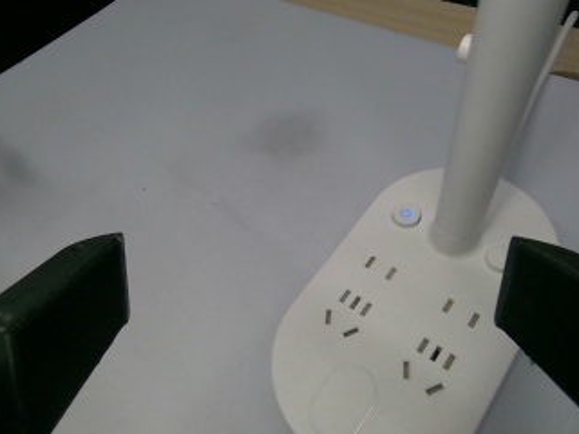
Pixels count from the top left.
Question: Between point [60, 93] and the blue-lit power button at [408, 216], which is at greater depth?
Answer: It would be point [60, 93].

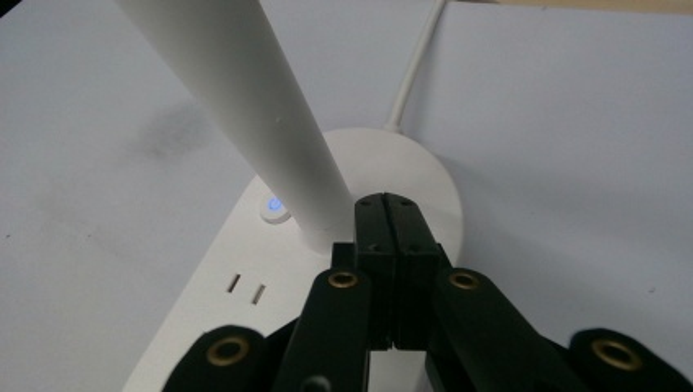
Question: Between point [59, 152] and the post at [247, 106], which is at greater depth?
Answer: It would be point [59, 152].

